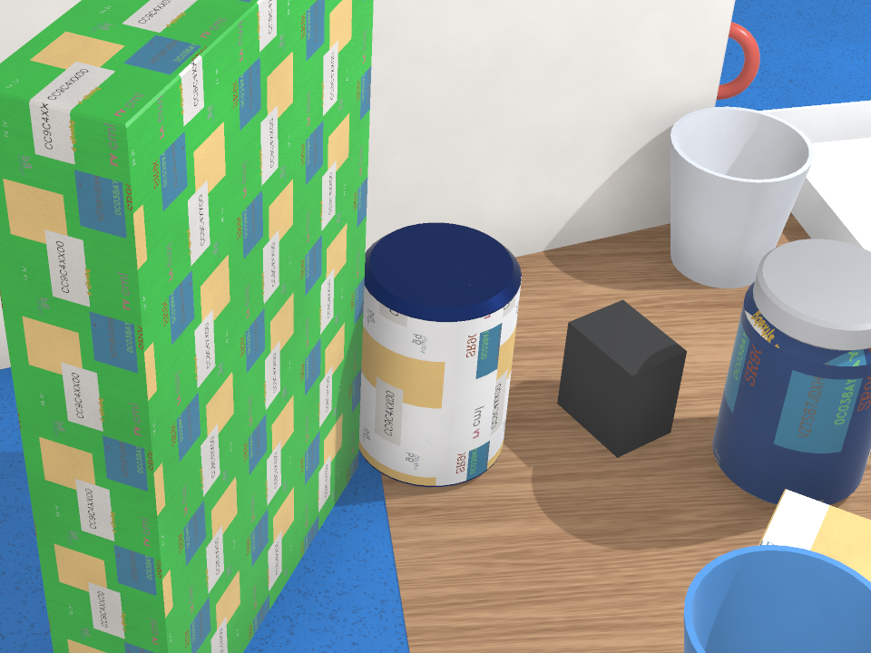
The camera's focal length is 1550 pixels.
1. Distance of the block at pixel (621,377) from the lens?
roughly 0.75m
2. Distance of the spot at (866,588) from the lens?
roughly 0.61m
3. Distance of the cup at pixel (729,208) from the lens?
roughly 0.85m
4. Distance of the spot at (868,99) from the lens?
roughly 1.08m
5. Distance of the jar at pixel (800,375) from the lens?
roughly 0.70m
